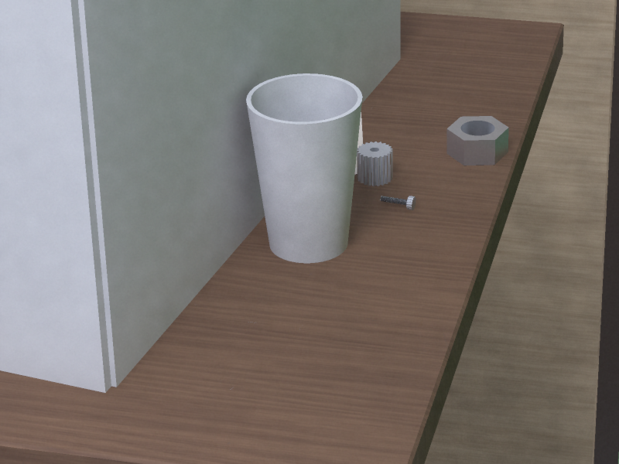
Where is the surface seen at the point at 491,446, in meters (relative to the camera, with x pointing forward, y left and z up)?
(2.317, -0.202, -0.238)

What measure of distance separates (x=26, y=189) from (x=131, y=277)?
0.090 meters

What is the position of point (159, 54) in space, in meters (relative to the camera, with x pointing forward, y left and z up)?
(1.233, 0.089, 0.105)

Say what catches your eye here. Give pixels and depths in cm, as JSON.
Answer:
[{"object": "cup", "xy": [306, 162], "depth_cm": 133.2}, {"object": "nut", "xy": [477, 141], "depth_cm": 148.3}]

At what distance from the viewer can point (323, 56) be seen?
1.491m

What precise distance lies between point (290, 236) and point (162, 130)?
150 mm

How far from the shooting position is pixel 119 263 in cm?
122.9

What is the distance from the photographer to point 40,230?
1.209m

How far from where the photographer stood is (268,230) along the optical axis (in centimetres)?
138.4

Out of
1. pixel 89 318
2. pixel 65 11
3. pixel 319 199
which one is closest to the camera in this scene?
pixel 65 11

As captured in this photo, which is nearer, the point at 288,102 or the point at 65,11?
the point at 65,11

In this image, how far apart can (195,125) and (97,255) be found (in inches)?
5.22

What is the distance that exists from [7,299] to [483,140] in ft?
1.315

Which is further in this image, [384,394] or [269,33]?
[269,33]

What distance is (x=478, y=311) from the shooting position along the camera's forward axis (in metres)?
2.236

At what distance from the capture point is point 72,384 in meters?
1.256

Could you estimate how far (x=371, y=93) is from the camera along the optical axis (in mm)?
1601

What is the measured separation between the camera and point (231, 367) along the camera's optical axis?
127.0 centimetres
